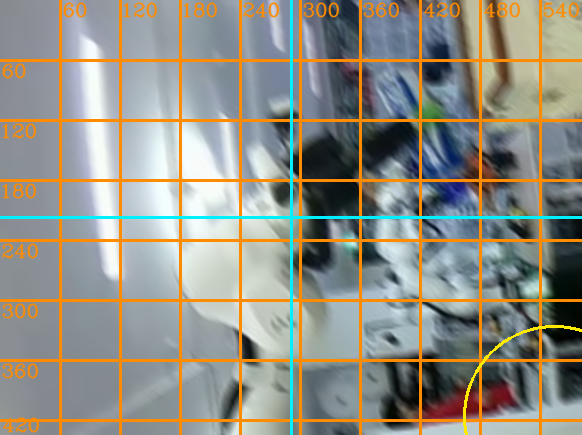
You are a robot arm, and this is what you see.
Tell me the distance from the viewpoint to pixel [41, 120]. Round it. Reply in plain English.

Pixel [41, 120] is at a depth of 2.8m.

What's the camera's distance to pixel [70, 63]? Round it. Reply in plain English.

From the lens, pixel [70, 63] is about 3.1m away.

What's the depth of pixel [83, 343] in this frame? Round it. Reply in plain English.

In this image, the depth of pixel [83, 343] is roughly 2.8m.

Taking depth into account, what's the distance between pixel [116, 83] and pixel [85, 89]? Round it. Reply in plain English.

The distance separating pixel [116, 83] and pixel [85, 89] is roughly 0.3m.

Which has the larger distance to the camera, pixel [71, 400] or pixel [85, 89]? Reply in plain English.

In terms of distance to the camera, between pixel [71, 400] and pixel [85, 89] the larger belongs to pixel [85, 89].

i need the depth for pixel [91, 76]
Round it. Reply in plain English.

The camera is separated from pixel [91, 76] by 3.2m.

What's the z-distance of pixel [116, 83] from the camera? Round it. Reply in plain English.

Pixel [116, 83] appears at a camera distance of 3.4m.

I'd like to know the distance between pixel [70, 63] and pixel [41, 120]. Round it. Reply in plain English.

The direct distance between pixel [70, 63] and pixel [41, 120] works out to 0.4m.

